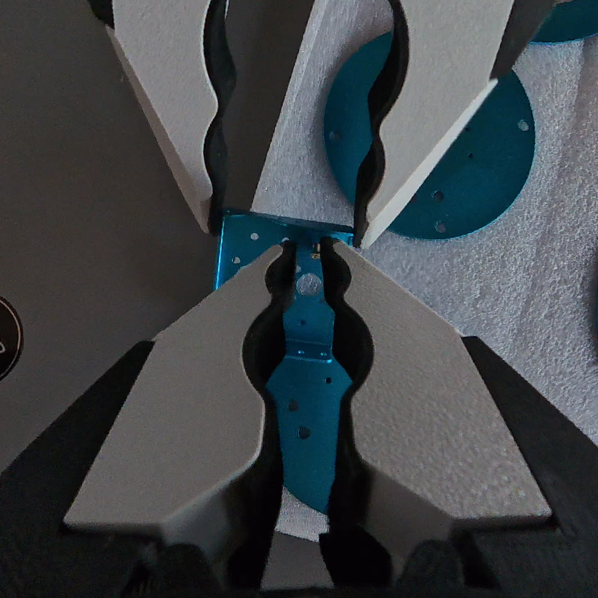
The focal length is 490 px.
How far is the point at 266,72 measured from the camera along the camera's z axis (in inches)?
7.02

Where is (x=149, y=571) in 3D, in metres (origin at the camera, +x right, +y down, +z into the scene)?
(-0.018, 0.034, 0.062)

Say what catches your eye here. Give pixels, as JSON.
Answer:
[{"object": "bracket", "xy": [237, 253]}]

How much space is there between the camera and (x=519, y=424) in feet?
0.252

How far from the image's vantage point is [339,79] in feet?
0.576

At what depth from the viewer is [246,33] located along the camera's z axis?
0.179m

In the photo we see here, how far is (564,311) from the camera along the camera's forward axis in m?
0.180

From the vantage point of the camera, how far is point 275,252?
123 mm

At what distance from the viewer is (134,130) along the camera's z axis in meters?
0.176

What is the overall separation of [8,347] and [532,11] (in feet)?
0.590

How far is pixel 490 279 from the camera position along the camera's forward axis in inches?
7.02

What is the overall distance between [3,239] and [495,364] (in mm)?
165

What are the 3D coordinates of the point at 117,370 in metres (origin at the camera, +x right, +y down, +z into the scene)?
(-0.032, 0.013, 0.090)
